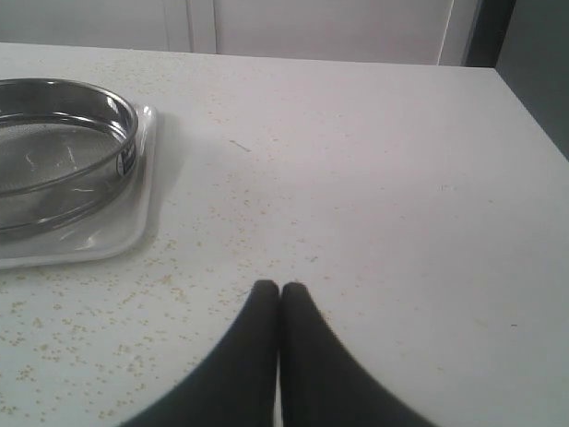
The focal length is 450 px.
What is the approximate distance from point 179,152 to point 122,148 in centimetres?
9.5

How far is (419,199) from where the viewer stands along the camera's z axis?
42.1 centimetres

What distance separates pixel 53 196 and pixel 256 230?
0.16 metres

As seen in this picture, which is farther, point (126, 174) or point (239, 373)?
point (126, 174)

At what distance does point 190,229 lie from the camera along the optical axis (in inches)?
14.92

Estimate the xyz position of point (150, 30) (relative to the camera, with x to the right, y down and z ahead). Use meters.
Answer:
(-0.309, -0.423, 1.040)

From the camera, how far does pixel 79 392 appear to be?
0.27 meters

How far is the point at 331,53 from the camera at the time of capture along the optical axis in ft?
3.43

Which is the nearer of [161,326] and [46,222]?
[161,326]

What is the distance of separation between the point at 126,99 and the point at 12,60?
22.8 cm

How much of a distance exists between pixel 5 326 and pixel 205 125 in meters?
0.29

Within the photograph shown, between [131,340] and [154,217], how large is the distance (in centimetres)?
12.4

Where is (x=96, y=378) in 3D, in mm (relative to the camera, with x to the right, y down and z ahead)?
(-111, 97, 274)

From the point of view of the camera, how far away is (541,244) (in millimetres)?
380

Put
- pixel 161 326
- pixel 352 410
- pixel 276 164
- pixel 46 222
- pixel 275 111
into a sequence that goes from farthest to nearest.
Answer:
pixel 275 111
pixel 276 164
pixel 46 222
pixel 161 326
pixel 352 410

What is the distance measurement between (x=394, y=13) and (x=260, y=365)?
1042 mm

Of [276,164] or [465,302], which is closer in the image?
[465,302]

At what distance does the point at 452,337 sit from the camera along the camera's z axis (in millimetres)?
306

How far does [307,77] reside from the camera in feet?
2.09

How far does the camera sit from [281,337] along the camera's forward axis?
3.66 inches

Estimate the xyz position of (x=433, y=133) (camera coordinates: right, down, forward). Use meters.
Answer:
(0.171, -0.092, 0.522)

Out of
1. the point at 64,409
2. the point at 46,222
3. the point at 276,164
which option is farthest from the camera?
the point at 276,164

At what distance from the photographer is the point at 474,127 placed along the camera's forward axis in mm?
535
